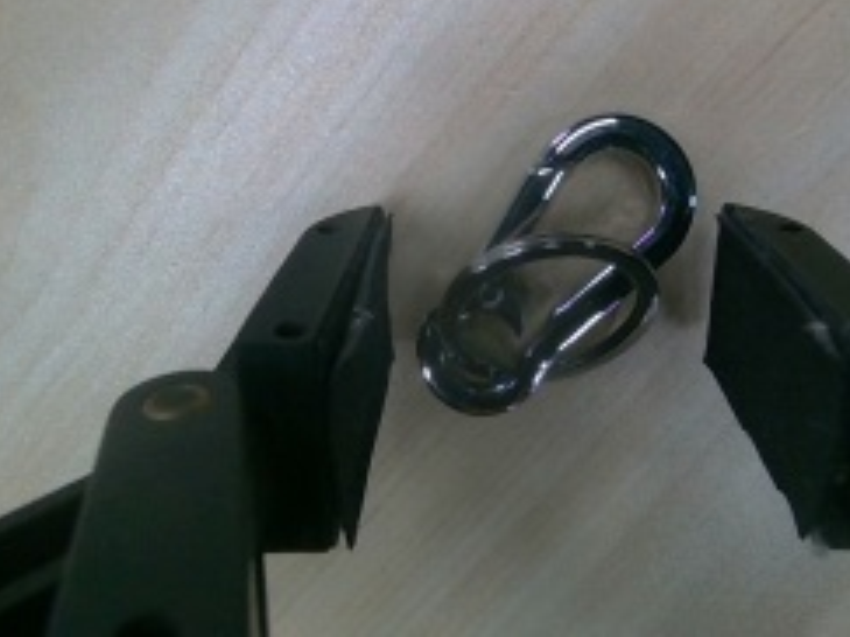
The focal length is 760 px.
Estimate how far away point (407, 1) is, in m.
0.107
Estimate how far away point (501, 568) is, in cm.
12.0
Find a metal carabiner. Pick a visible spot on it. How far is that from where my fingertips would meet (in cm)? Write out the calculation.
Where the fingertips would meet: pixel (544, 267), depth ≈ 11.4 cm
Metal carabiner: pixel (557, 267), depth ≈ 9.7 cm
Forward = object depth − fingertip depth = 9.7 − 11.4 = -1.7 cm
Right of the fingertips ≈ 0.0 cm
Down from the fingertips ≈ -0.1 cm
Distance = √(forward² + right² + down²) = √((-1.7)² + 0.0² + (-0.1)²) = 1.7 cm
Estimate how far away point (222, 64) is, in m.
0.107
